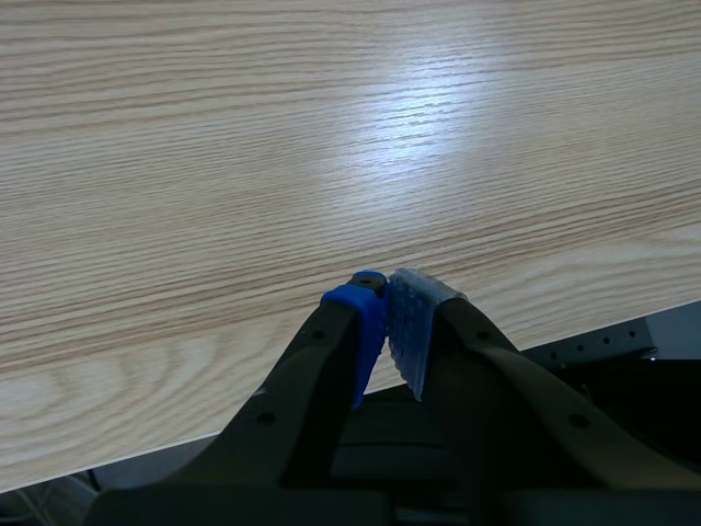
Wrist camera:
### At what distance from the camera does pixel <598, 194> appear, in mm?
Estimated at 193 millimeters.

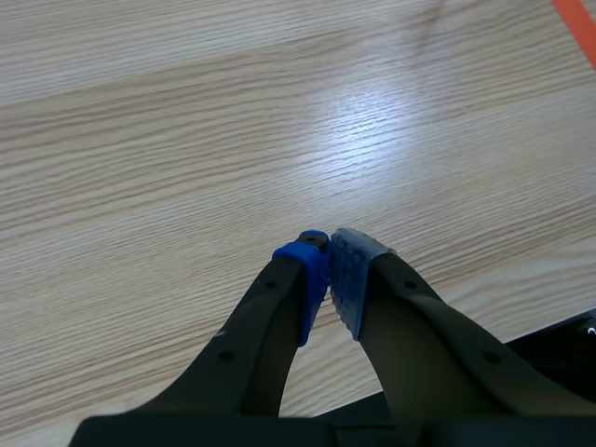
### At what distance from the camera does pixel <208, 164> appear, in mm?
Estimated at 194 millimeters.

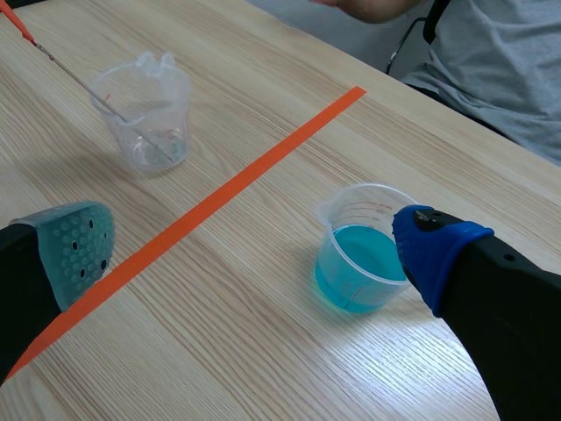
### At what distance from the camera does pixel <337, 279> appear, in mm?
Estimated at 288 millimeters.

